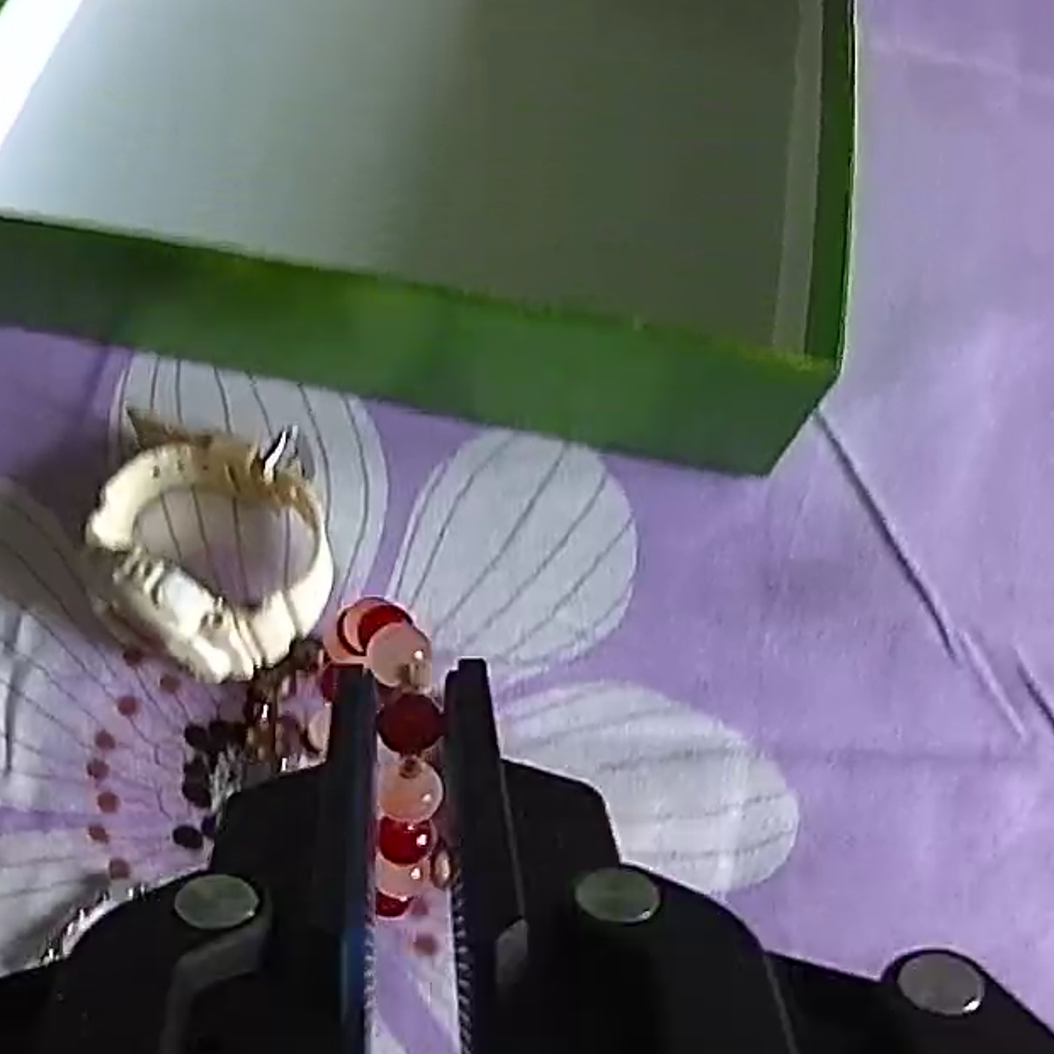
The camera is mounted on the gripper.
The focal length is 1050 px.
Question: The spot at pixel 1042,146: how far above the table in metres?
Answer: 0.000

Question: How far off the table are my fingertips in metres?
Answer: 0.140

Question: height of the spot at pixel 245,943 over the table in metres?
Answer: 0.197

